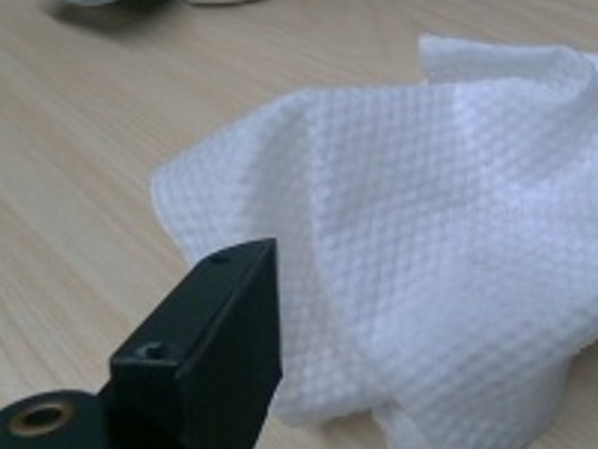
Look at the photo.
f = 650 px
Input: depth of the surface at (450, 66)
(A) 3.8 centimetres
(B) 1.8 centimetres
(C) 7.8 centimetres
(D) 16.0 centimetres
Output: D
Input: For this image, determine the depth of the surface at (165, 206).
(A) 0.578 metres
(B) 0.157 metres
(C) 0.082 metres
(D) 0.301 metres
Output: B
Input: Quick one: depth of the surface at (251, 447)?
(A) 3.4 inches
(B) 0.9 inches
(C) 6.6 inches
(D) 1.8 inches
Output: A
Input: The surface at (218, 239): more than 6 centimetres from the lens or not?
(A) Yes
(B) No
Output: A
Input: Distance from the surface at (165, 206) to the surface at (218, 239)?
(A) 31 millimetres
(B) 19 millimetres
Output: B
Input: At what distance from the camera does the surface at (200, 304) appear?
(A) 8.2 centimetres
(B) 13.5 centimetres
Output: A
